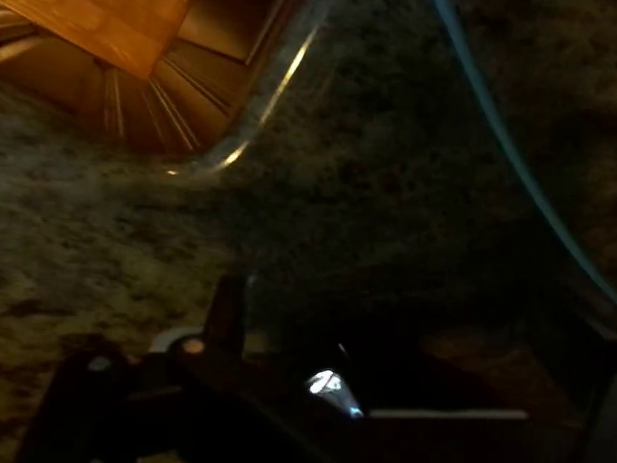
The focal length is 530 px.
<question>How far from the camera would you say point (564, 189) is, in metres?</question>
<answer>0.457 m</answer>
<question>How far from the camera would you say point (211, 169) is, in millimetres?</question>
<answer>348 mm</answer>
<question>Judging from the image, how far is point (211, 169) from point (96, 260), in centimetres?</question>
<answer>9.7 cm</answer>
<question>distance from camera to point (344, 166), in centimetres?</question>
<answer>37.8 cm</answer>
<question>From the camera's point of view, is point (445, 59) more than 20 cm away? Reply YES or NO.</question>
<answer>YES</answer>
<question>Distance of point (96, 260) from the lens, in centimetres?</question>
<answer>34.0 cm</answer>
